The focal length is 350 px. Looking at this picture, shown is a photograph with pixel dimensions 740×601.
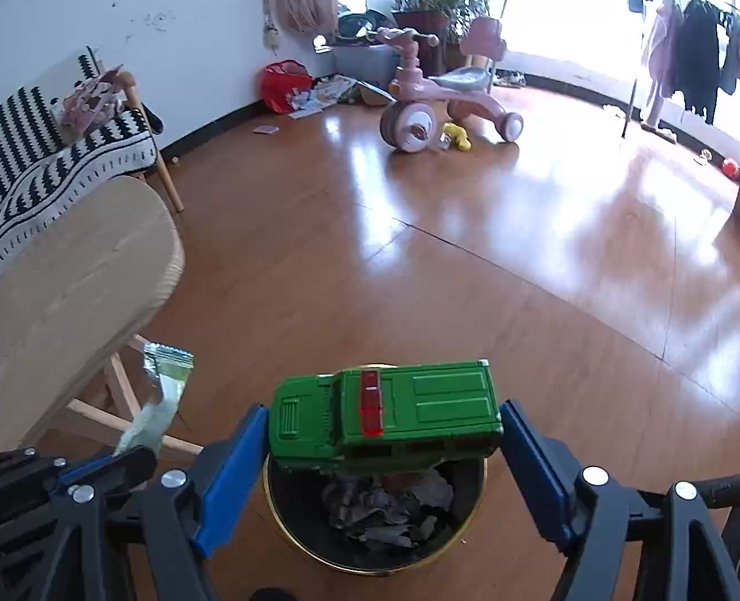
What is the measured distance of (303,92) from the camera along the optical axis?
6.284ft

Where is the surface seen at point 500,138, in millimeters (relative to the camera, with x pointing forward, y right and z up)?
(1446, 610, 784)

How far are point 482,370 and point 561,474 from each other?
0.147ft

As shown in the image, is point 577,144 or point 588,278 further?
point 577,144

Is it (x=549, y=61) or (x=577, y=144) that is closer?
(x=577, y=144)

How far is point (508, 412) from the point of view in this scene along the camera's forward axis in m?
0.10

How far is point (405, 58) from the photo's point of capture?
108.1 cm

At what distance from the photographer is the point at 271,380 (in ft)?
2.34

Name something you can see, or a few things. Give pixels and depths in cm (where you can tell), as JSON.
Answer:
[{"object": "clothes rack", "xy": [723, 63]}, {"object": "green toy car", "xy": [386, 410], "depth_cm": 9.8}, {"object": "striped sofa", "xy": [5, 165]}, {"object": "light wooden table", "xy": [44, 295]}, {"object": "pink tricycle", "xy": [410, 89], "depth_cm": 113.8}, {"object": "bin", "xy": [293, 526], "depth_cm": 31.4}]

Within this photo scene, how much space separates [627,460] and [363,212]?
3.257 ft

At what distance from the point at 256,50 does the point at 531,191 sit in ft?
6.21

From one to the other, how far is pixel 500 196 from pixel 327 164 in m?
0.70

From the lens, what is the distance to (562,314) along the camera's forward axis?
2.479 feet

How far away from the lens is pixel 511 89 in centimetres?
212.5

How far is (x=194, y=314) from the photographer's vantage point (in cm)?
86.9

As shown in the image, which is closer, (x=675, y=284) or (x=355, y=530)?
(x=355, y=530)

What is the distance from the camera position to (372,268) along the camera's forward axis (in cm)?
91.1

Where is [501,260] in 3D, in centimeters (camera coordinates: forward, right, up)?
(89.2, 35.5, 11.1)
